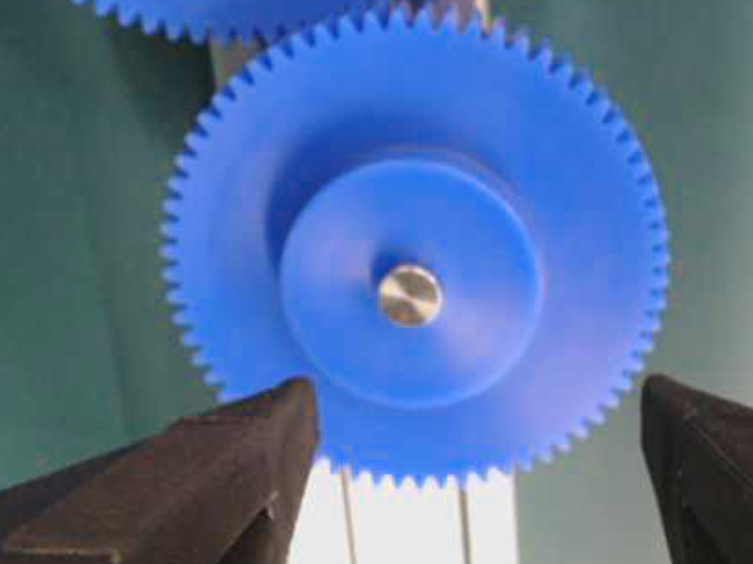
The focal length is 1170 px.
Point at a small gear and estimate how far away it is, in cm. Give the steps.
Location: (414, 224)
Endpoints: (204, 113), (636, 373)
Apparent size = sqrt((636 - 204)^2 + (373 - 113)^2) = 504 px
Physical size: about 9.5 cm
Distance = focal length * physical size / apparent size = 1170 * 9.5 / 504 = 22.1 cm
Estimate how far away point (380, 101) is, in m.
0.21
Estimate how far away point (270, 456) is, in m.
0.14
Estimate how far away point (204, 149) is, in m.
0.21
